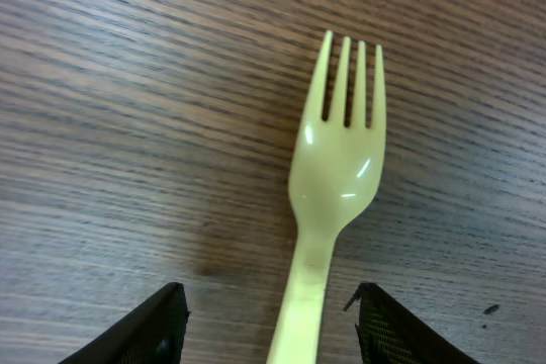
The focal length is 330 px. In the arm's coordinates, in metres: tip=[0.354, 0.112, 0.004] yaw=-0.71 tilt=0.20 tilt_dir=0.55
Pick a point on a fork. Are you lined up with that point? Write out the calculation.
Fork: at (338, 160)
Spot straight below the gripper: (268, 269)
Gap right in the image ≈ 0.019 m
Gap up in the image ≈ 0.040 m
Image right, in the arm's axes = (cos(yaw), sin(yaw)) = (cos(-0.71), sin(-0.71)) = (0.758, -0.652)
Image up, in the arm's axes = (-sin(yaw), cos(yaw)) = (0.652, 0.758)
Move = gap right × image right + gap up × image up = 0.019 × (0.758, -0.652) + 0.040 × (0.652, 0.758) = (0.040, 0.018) m
New position = tip + move = (0.354, 0.112) + (0.040, 0.018) = (0.394, 0.130) m
Distance to move = √(0.040² + 0.018²) = 0.044 m
Lined up (within 0.02 m)? 0.044 ≥ 0.02, so no
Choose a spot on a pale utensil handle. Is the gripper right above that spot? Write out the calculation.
Pale utensil handle: at (295, 342)
Spot straight below the gripper: (268, 269)
Gap right in the image ≈ 0.009 m
Gap up in the image ≈ -0.028 m
Image right, in the arm's axes = (cos(yaw), sin(yaw)) = (cos(-0.71), sin(-0.71)) = (0.758, -0.652)
Image up, in the arm's axes = (-sin(yaw), cos(yaw)) = (0.652, 0.758)
Move = gap right × image right + gap up × image up = 0.009 × (0.758, -0.652) + (-0.028) × (0.652, 0.758) = (-0.011, -0.027) m
New position = tip + move = (0.354, 0.112) + (-0.011, -0.027) = (0.343, 0.085) m
Distance to move = √((-0.011)² + (-0.027)²) = 0.029 m
Lined up (within 0.02 m)? 0.029 ≥ 0.02, so no
